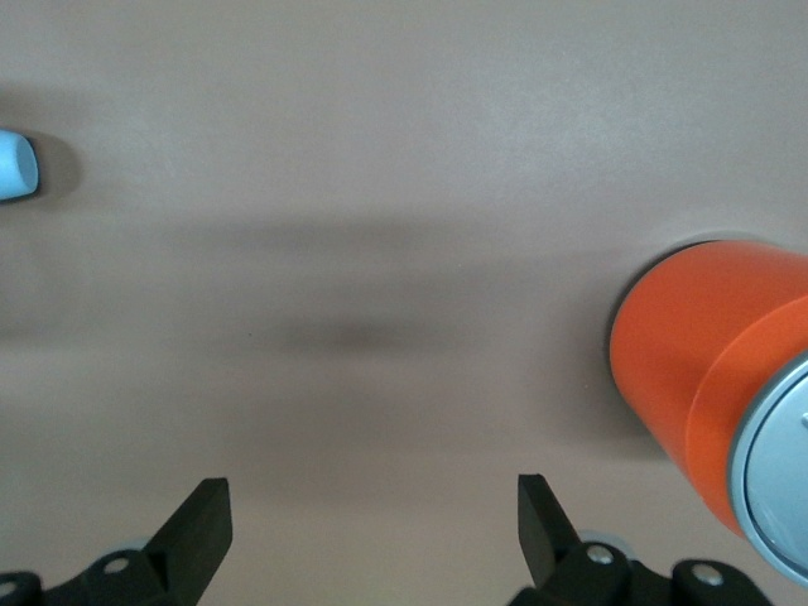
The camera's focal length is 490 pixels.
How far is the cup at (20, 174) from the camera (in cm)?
44.4
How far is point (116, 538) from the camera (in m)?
0.57
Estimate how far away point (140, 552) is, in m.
0.11
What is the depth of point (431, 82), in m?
0.40
